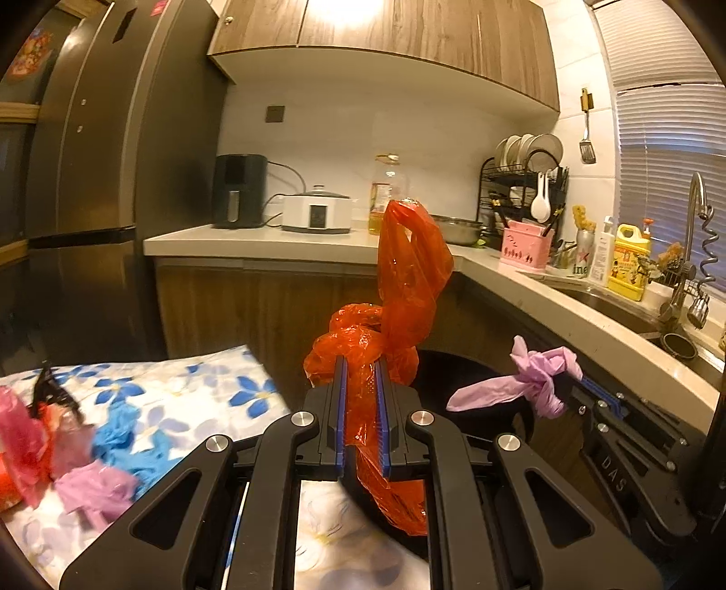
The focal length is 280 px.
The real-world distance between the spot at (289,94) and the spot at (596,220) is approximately 144.1 centimeters.
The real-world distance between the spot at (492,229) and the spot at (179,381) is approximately 133.1 centimeters.
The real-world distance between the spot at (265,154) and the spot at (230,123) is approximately 26.9 centimeters.
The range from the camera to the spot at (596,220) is 74.5 centimeters.
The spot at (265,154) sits 113.6 centimeters from the camera.
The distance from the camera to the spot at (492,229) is 121.0 centimeters.
